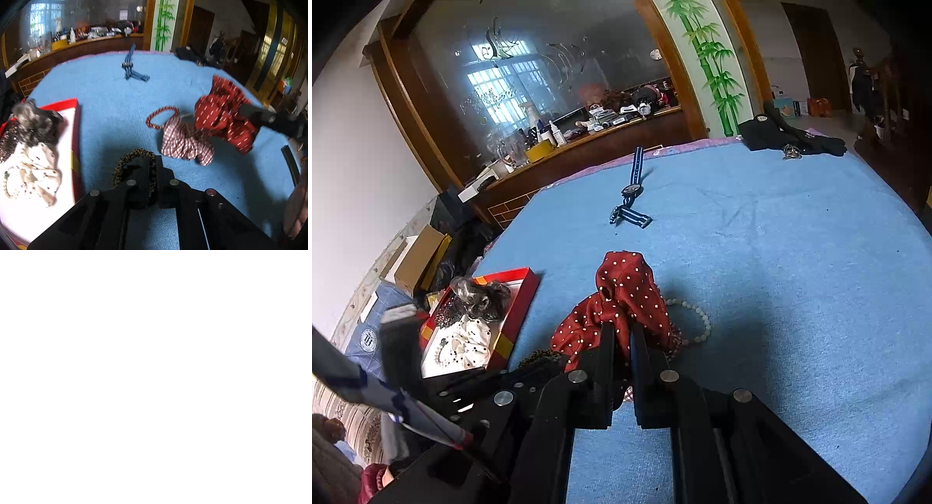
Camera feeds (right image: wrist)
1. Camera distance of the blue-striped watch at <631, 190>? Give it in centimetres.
43.5 centimetres, roughly.
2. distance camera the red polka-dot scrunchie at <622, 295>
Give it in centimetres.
The depth is 12.6 centimetres.
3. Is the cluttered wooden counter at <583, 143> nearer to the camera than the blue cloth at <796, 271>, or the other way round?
I'd say the blue cloth.
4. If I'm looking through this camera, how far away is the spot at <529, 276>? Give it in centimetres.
About 33.5 centimetres.
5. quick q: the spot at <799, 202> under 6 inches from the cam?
No
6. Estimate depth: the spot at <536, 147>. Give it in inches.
Maybe 29.9 inches.
